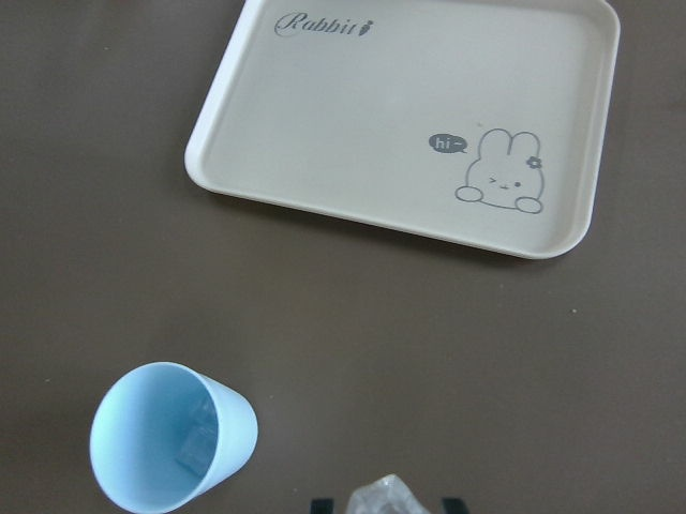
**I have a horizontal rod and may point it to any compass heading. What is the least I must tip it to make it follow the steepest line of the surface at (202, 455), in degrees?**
6 deg

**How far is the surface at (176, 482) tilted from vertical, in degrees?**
3 deg

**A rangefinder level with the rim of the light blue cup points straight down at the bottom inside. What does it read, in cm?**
7.4 cm

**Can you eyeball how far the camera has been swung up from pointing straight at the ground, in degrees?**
21 deg

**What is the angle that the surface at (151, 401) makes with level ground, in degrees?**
81 deg

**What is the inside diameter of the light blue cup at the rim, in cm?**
7.2 cm

